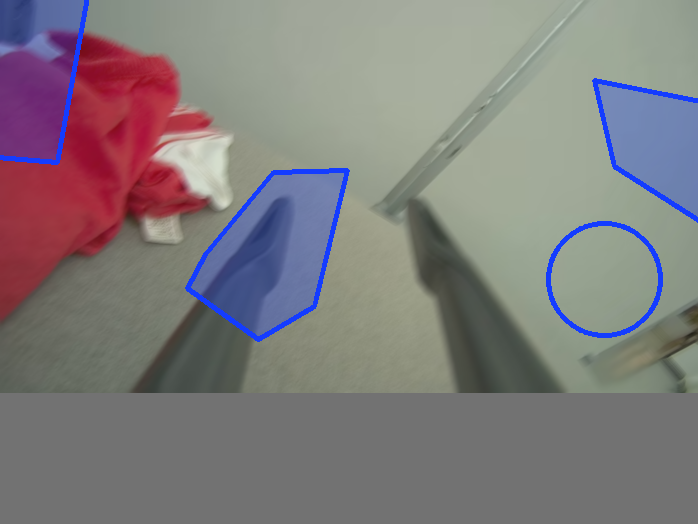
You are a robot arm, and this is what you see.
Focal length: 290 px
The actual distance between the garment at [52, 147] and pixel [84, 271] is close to 7.9 cm.
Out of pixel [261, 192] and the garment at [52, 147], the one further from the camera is pixel [261, 192].
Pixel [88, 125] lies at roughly 16.3 cm from the camera.
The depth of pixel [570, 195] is 84.5 cm.
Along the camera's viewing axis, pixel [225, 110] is 69.3 cm out.
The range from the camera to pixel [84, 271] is 17.2 cm.
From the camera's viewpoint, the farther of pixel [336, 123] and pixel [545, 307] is pixel [545, 307].
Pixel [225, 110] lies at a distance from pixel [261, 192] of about 46.3 cm.
